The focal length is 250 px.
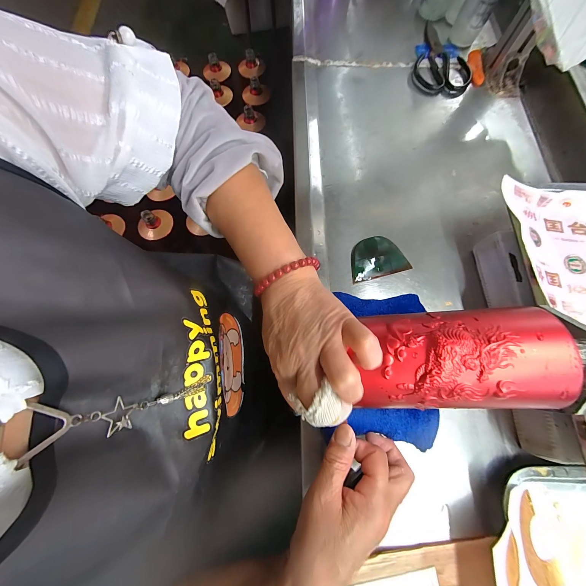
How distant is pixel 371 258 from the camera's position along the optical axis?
35.1 cm

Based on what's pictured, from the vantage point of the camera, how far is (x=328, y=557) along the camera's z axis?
171 millimetres

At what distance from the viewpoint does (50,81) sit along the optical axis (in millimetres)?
153

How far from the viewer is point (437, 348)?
0.19m

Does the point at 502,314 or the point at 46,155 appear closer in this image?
the point at 46,155

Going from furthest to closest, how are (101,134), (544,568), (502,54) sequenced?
(502,54)
(544,568)
(101,134)

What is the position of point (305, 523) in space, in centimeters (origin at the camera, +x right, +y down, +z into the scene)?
(0.9, 17.0, 18.6)

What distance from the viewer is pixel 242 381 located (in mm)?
344

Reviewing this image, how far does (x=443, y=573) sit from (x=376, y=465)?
172 millimetres

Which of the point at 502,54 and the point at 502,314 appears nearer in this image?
the point at 502,314

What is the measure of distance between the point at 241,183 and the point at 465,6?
64.8 centimetres

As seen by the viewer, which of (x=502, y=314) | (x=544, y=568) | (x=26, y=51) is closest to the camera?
(x=26, y=51)

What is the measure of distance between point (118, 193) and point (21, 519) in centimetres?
22.8

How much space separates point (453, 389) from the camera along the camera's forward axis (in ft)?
0.63

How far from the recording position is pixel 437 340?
0.643 feet

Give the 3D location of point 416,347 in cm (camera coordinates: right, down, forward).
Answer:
(9.7, 4.3, 19.8)

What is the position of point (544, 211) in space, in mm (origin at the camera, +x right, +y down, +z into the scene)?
(323, -105, 324)

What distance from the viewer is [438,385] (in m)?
0.19

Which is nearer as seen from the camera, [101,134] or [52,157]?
[52,157]

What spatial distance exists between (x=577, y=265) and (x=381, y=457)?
1.104 feet

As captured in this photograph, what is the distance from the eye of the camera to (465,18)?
501 millimetres

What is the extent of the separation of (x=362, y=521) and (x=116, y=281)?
9.46 inches

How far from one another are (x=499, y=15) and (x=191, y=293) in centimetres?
87.1
